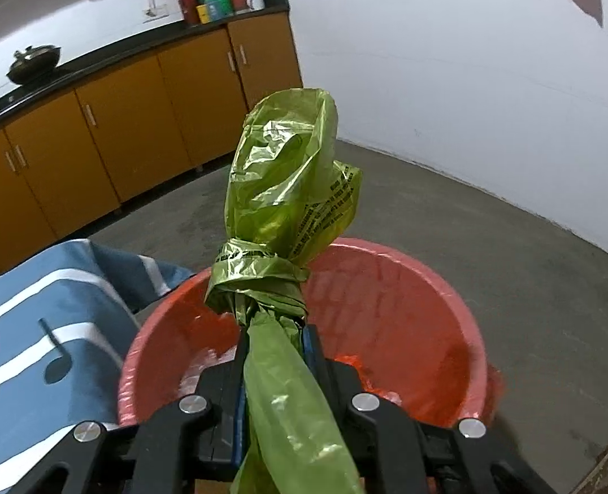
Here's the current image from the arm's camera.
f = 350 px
How much farther into the scene does the red bin @ <461, 318> lie than the knotted green bag @ <289, 199> (inches)? Tell me briefly.
=> Depth-wise, the red bin @ <461, 318> exceeds the knotted green bag @ <289, 199> by 4.6 inches.
does point <8, 206> exceed 30 inches in distance from the camera
=> Yes
Point <382, 74>: less than 100 inches from camera?
=> Yes
Is point <282, 401> farther from the camera than point <526, 352>, or is it the other way around? Tell me briefly.
=> In this photo, of point <282, 401> and point <526, 352>, the more distant one is point <526, 352>.
